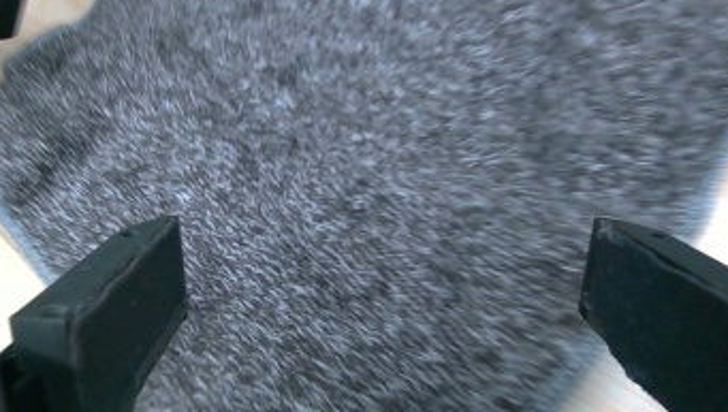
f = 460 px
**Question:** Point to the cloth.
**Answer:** column 368, row 165

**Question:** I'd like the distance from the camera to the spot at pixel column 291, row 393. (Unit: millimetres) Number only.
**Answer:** 133

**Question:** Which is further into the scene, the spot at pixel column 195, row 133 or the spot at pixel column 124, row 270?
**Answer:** spot at pixel column 195, row 133

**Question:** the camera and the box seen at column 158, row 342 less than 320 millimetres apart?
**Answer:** No box visible.

